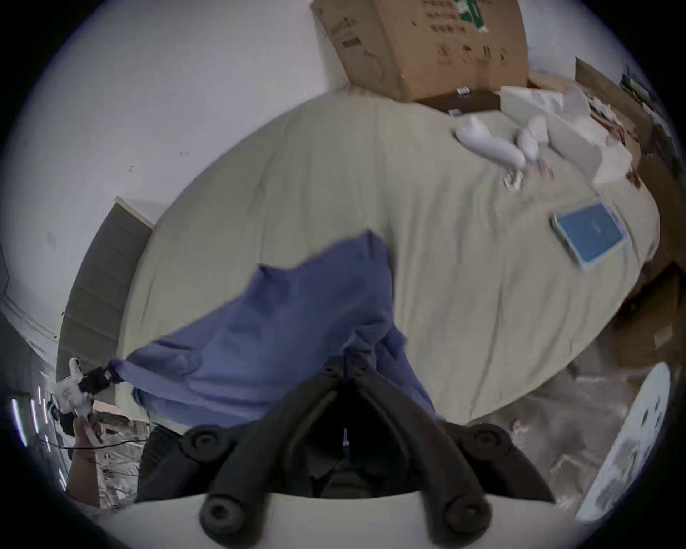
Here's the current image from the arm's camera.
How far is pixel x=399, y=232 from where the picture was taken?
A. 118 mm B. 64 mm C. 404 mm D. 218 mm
D.
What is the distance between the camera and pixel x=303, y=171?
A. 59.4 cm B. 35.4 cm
B.
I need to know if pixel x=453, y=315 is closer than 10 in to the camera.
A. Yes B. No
A.
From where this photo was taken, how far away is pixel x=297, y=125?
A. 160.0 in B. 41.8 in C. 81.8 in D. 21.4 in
D.
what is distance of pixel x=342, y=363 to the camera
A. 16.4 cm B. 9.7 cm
B.
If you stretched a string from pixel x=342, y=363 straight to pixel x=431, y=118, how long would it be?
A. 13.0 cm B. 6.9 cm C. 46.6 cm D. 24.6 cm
C.
